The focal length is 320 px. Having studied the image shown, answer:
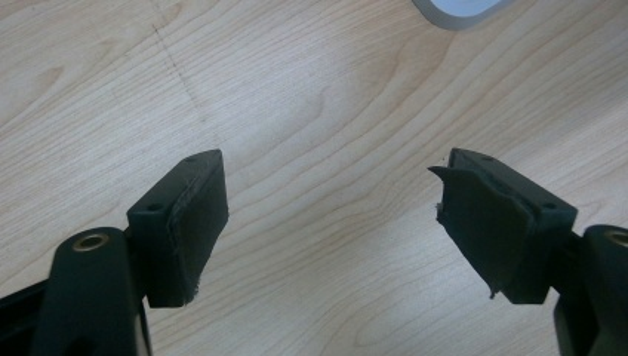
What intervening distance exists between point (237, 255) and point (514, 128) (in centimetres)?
17.1

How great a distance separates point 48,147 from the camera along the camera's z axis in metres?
0.187

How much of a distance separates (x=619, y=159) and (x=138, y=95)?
277 millimetres

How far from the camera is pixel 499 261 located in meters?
0.081

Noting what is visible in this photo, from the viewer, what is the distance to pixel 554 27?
0.625 ft

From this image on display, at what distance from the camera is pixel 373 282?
0.556ft

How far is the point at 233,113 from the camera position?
187mm

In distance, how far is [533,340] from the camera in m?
0.162

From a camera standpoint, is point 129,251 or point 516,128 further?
point 516,128

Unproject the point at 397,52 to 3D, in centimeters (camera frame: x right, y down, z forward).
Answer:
(5.1, -7.4, 19.1)

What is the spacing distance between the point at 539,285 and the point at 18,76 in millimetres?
277

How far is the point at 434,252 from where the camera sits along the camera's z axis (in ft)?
0.561

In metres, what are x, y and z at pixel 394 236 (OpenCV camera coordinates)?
(0.044, 0.032, 0.173)

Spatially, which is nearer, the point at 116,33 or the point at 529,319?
the point at 529,319

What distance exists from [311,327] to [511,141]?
15.0 cm

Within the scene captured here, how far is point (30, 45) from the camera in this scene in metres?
0.198

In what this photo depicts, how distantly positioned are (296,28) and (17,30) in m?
0.176

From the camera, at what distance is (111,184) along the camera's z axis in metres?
0.182

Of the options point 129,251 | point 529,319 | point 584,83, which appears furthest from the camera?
point 584,83

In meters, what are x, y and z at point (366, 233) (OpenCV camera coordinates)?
(0.029, 0.030, 0.174)

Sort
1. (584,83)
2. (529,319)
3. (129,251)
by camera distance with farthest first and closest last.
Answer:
(584,83) → (529,319) → (129,251)

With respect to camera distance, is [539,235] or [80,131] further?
[80,131]
